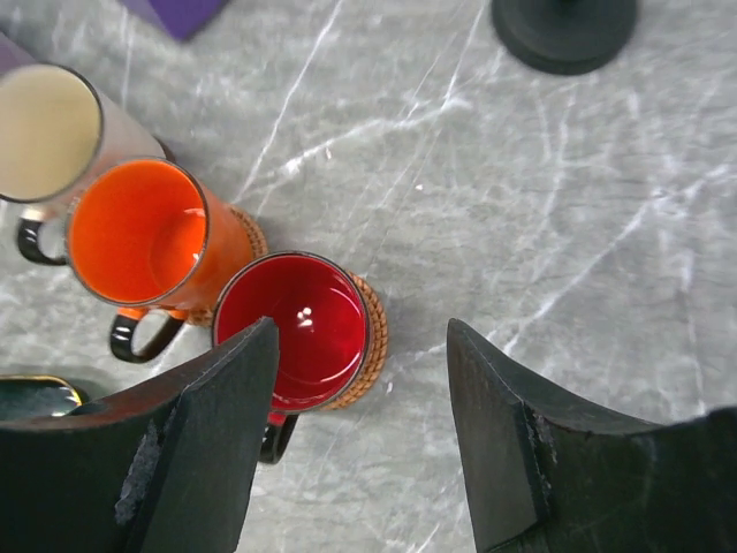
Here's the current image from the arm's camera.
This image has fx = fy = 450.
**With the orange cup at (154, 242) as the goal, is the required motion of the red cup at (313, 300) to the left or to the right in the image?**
left

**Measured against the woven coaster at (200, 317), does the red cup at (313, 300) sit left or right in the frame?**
right

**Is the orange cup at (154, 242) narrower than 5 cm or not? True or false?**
false

